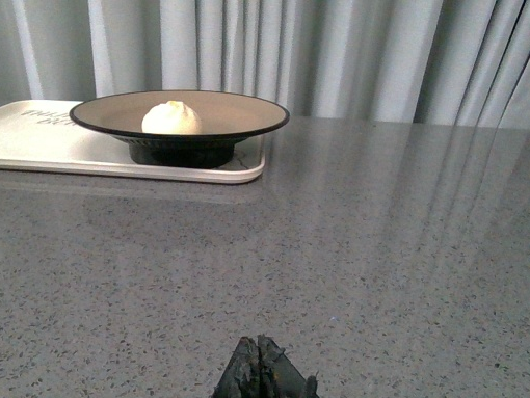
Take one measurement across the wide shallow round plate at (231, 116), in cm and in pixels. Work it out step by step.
Real size ~ 16.4 cm
Opposite edges: (90, 129), (275, 129)
Apparent size = 275 - 90 = 185 px
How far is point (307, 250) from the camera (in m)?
0.29
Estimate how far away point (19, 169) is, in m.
0.41
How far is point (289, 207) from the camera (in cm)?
35.2
